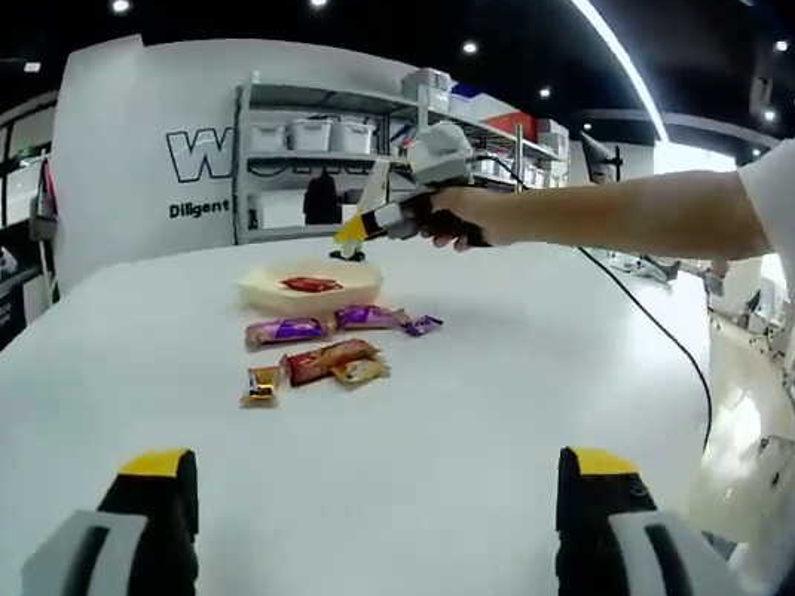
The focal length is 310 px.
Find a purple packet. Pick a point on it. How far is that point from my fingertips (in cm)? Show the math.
Where the fingertips would meet: at (368, 437), depth ≈ 12.4 cm
Purple packet: at (294, 329), depth ≈ 30.1 cm
Ahead = object depth − fingertip depth = 30.1 − 12.4 = 17.7 cm
Right of the fingertips ≈ -7.6 cm
Down from the fingertips ≈ -3.8 cm
Distance = √(ahead² + right² + down²) = √(17.7² + (-7.6)² + (-3.8)²) = 19.6 cm
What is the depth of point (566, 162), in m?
4.08
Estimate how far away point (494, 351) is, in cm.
29.3
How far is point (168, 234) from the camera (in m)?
2.27
